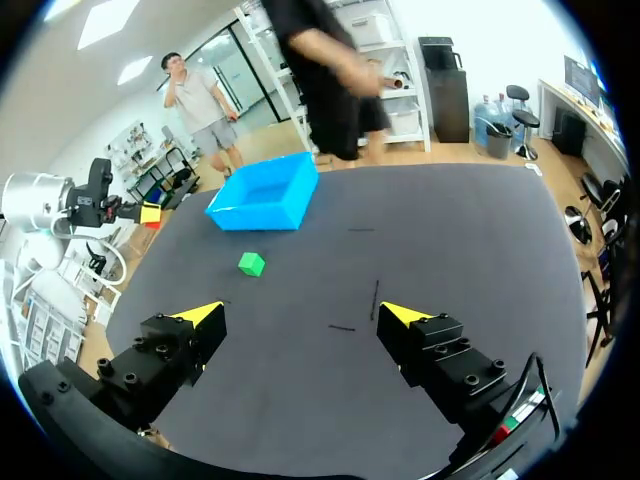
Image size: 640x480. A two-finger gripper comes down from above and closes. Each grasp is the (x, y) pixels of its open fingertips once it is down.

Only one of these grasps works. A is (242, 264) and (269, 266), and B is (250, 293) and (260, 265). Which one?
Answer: A

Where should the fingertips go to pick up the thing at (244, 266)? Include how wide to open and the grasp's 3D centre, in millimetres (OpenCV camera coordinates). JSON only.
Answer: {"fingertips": [[250, 280], [260, 253]], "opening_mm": 57, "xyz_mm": [-95, 61, 370]}

